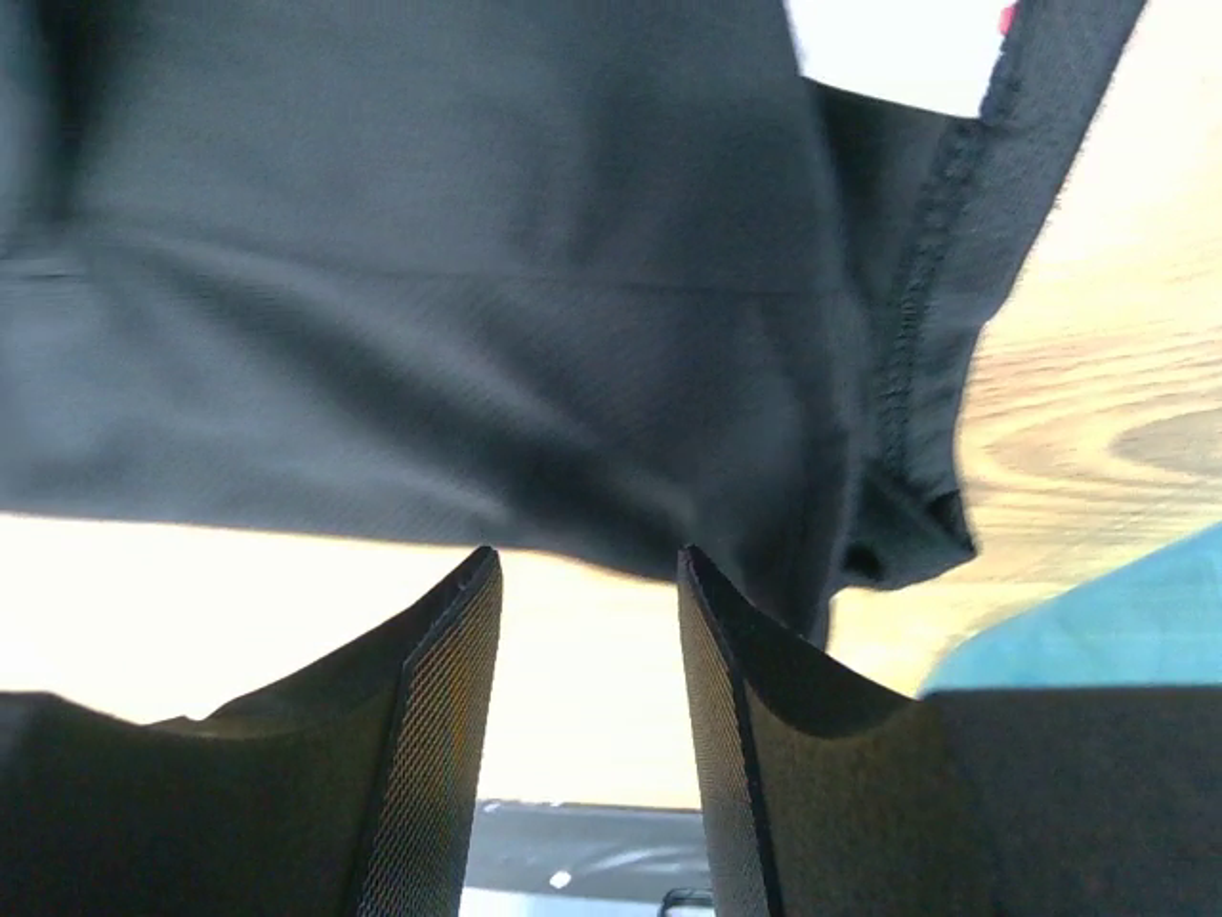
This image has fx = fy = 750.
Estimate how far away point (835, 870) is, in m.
0.053
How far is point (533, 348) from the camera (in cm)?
13.1
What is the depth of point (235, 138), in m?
0.110
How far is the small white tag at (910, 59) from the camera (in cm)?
8.7
